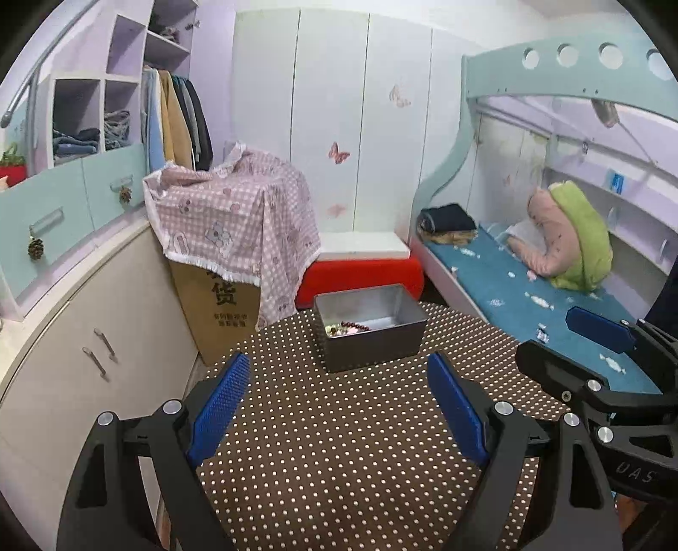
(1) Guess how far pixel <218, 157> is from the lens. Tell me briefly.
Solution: The distance from the camera to pixel <218, 157> is 49.8 inches.
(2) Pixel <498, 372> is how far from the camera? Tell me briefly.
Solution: Judging by eye, pixel <498, 372> is 13.1 inches from the camera.
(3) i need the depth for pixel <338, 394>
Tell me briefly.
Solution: In camera coordinates, pixel <338, 394> has a depth of 12.3 inches.
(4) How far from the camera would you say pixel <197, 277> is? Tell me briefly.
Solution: Looking through the camera, pixel <197, 277> is about 36.2 inches away.
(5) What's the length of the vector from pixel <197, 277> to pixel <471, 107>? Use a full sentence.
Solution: The segment joining pixel <197, 277> and pixel <471, 107> has a length of 71.0 inches.
